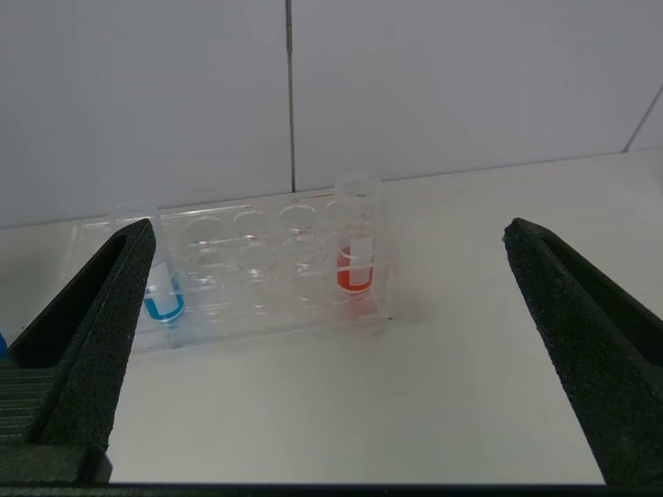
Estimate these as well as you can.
Out of the spot at pixel (205, 266) and the blue test tube @ (163, 276), which is closer in? Answer in JSON.
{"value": "blue test tube @ (163, 276)"}

Quick one: depth of the orange-red test tube @ (355, 251)? Answer in m. Answer in JSON.
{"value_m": 0.319}

how far is the orange-red test tube @ (355, 251) from the blue test tube @ (163, 276) in real life
Answer in m. Answer in JSON.
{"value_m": 0.136}

Measured from the camera, is the spot at pixel (504, 184) farther than the spot at pixel (132, 26)? Answer in JSON.
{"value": true}

